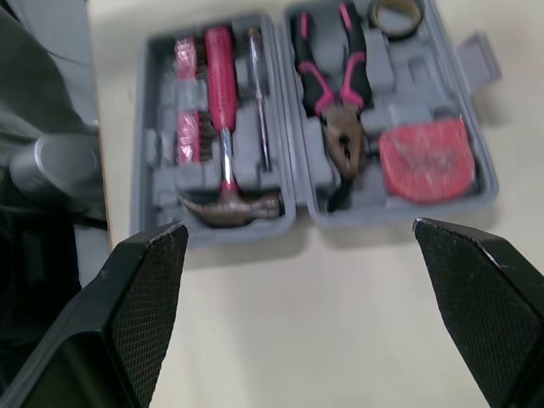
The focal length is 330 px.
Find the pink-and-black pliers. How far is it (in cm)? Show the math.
Location: (338, 114)
Edges: (307, 112), (370, 101)
Apparent span = √((370 − 307)² + (112 − 101)²) = 64 px
Real span ≈ 4.7 cm
Distance from the camera = focal length × real span / apparent span = 330 × 4.7 / 64 = 24.2 cm
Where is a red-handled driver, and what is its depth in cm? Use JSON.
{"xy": [233, 212], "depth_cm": 22.9}
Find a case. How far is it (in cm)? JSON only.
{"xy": [426, 80], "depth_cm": 24.4}
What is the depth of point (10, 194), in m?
0.34
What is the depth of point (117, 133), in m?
0.29
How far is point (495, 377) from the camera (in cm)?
6.6
